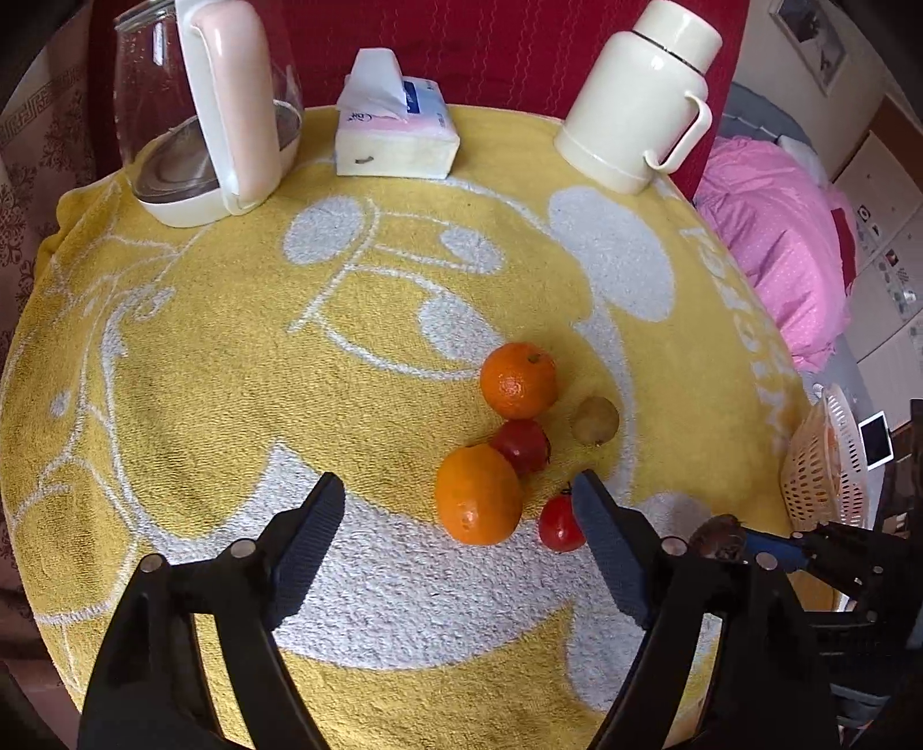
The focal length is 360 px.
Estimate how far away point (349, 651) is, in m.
0.12
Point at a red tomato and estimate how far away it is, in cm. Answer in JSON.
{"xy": [559, 532], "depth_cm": 14.9}
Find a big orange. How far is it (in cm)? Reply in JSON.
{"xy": [479, 493], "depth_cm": 13.7}
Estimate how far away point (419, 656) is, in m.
0.13
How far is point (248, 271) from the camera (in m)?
0.18
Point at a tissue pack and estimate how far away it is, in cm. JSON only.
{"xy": [421, 144], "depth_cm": 22.3}
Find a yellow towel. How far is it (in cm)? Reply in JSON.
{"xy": [184, 381], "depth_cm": 14.7}
